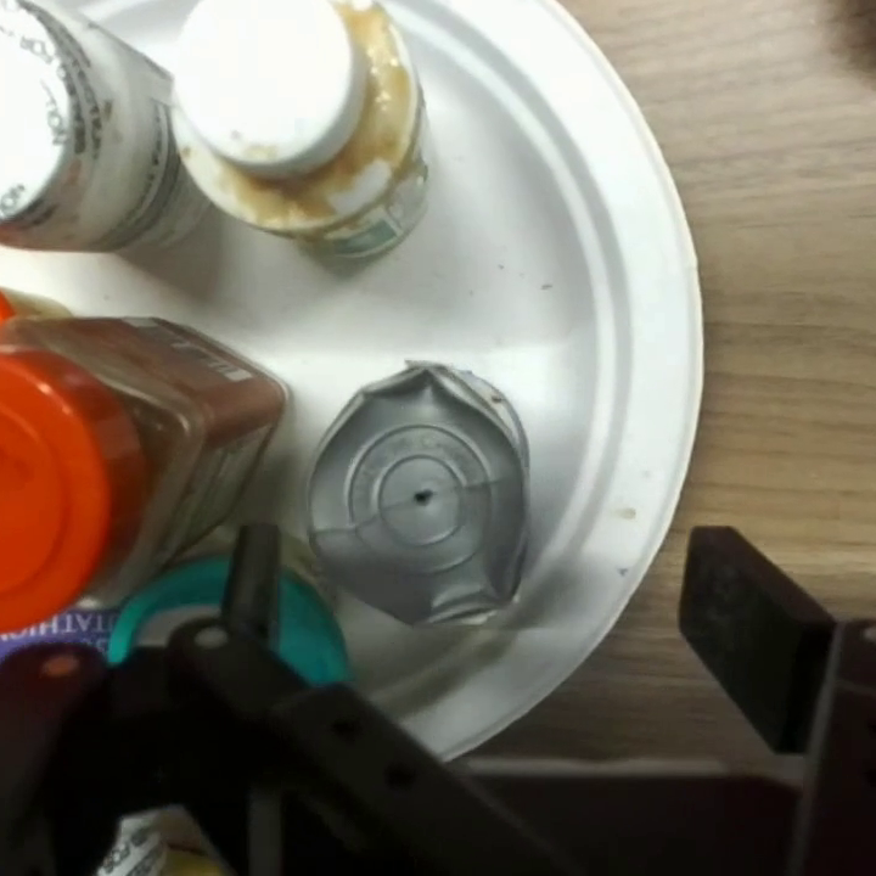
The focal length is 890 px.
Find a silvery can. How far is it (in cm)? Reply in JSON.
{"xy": [416, 497], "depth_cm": 15.6}
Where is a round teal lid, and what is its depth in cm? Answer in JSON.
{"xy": [189, 588], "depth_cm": 18.2}
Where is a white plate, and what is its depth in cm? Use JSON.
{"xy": [535, 290], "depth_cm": 21.5}
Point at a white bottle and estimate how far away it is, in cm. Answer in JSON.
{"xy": [297, 117], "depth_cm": 12.6}
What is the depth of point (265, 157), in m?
0.128
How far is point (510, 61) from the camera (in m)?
0.193
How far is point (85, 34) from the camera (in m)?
0.157
